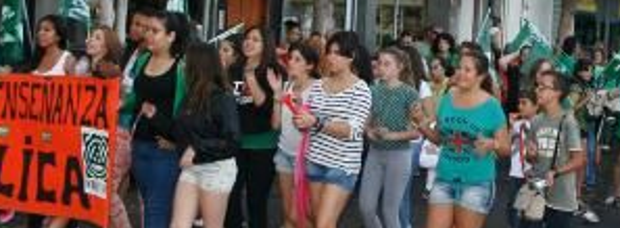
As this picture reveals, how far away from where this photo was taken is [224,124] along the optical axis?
22.5 ft

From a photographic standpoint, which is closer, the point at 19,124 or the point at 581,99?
the point at 19,124

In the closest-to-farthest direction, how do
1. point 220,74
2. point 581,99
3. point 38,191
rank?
point 220,74 < point 38,191 < point 581,99

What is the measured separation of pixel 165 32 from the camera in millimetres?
6986

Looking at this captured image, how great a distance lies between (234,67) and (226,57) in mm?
186

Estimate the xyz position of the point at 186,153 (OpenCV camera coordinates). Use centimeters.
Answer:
(-65, 21, 679)

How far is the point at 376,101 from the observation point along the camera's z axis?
8062 mm

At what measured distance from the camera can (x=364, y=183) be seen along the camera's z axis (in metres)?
8.15

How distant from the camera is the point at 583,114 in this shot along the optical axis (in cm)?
1233

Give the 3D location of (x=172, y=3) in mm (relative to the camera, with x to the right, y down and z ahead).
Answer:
(-1413, -1143, 13236)

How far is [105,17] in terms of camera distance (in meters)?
16.7

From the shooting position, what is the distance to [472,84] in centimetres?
700

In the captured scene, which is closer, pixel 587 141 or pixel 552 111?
pixel 552 111

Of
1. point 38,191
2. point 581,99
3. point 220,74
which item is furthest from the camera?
point 581,99

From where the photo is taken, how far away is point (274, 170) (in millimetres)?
8348

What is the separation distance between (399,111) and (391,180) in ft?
1.52

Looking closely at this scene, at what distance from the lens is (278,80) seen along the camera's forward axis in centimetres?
821

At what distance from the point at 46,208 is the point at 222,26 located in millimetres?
17392

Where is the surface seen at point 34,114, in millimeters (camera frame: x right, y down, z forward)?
(-1806, 2, 8528)

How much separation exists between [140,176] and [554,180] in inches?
95.8

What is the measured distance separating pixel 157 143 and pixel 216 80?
19.9 inches

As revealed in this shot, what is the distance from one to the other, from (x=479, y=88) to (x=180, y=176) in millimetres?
1742

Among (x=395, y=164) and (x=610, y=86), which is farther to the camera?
(x=610, y=86)
